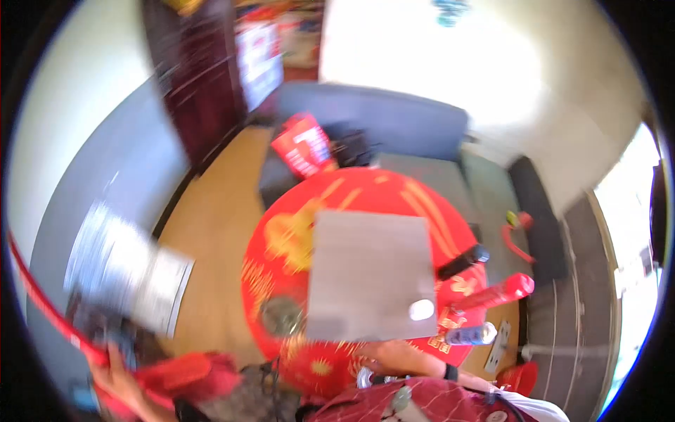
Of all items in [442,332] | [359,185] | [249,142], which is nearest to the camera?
[442,332]

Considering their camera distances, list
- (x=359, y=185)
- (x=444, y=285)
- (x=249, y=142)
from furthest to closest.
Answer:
(x=249, y=142)
(x=359, y=185)
(x=444, y=285)

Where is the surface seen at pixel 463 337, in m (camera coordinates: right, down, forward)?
(0.379, 0.377, 0.490)

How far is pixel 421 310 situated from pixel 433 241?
10.76 inches

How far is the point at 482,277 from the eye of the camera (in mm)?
709

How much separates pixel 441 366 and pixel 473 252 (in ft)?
1.236

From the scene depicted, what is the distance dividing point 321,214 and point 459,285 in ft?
1.944

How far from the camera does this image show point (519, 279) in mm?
388

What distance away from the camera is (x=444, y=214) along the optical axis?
2.675 feet

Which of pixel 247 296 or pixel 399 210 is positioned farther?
pixel 399 210

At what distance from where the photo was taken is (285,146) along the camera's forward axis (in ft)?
3.150

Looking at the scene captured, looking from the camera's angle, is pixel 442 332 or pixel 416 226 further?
pixel 416 226

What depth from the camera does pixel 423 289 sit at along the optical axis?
66.3 cm

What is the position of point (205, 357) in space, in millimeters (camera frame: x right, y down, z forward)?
(-229, 248, 255)

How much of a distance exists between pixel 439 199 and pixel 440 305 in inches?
17.61

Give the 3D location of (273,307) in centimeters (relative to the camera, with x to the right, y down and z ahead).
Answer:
(-20.4, 29.8, 61.5)

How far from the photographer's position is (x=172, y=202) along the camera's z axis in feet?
4.142

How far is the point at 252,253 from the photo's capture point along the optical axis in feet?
2.317

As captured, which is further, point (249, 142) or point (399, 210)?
point (249, 142)

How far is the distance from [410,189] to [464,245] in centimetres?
32.9

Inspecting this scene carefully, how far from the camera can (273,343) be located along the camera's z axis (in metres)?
0.557

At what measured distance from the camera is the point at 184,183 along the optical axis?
135.7cm

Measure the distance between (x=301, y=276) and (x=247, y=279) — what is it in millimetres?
187
